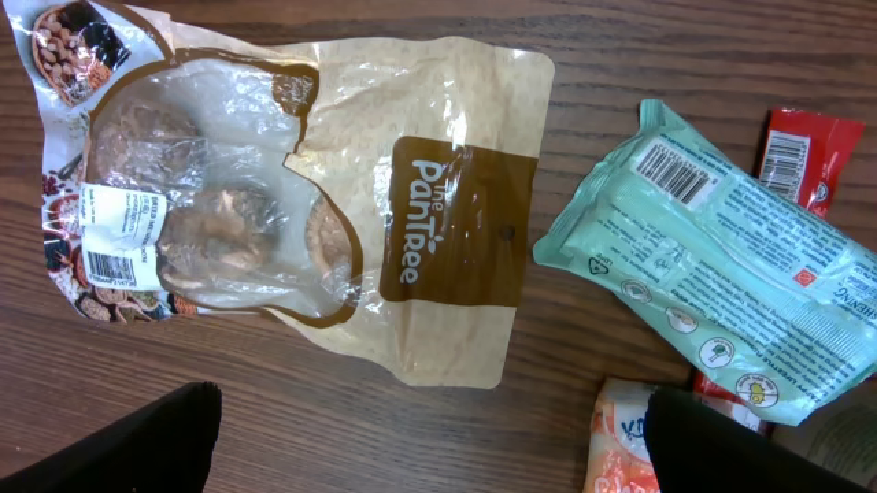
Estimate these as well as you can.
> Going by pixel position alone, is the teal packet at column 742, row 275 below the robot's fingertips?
No
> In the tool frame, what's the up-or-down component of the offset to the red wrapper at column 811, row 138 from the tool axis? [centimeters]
Up: 3.6 cm
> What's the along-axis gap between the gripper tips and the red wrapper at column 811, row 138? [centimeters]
Roughly 10.9 cm
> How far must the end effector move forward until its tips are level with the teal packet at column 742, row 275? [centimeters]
Roughly 7.5 cm
